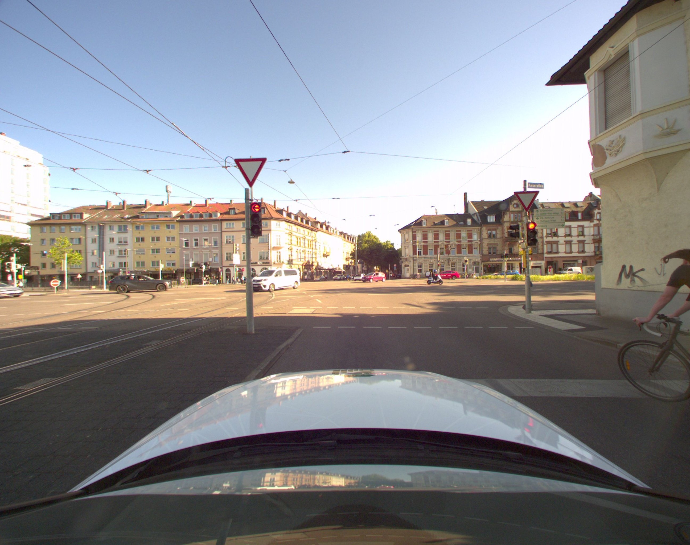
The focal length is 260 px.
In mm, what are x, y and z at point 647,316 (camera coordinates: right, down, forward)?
(3403, 509, 2955)

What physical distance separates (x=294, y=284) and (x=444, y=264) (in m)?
42.9

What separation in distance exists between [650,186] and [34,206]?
12915cm

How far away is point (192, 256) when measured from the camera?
58.4m

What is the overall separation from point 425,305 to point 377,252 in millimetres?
58099

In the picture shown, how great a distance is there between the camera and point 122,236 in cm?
5858

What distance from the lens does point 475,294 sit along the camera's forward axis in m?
15.9

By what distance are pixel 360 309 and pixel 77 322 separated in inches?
368

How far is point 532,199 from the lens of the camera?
8991 millimetres

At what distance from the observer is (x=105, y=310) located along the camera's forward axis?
11284 mm

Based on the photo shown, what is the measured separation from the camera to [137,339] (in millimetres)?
5855

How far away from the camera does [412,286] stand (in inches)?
917

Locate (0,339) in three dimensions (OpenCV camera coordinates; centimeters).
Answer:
(-828, 161, 612)

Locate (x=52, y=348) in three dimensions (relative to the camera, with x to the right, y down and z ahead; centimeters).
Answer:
(-593, 153, 515)

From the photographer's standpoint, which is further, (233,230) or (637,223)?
(233,230)

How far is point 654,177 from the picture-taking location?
6103 millimetres

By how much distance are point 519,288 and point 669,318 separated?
772 inches

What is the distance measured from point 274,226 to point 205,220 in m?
15.5

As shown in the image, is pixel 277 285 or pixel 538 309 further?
pixel 277 285

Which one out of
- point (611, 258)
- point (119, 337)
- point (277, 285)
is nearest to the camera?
point (119, 337)

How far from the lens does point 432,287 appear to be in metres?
22.1

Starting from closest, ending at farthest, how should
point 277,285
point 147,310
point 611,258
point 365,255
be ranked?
1. point 611,258
2. point 147,310
3. point 277,285
4. point 365,255

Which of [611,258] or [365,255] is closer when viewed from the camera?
[611,258]
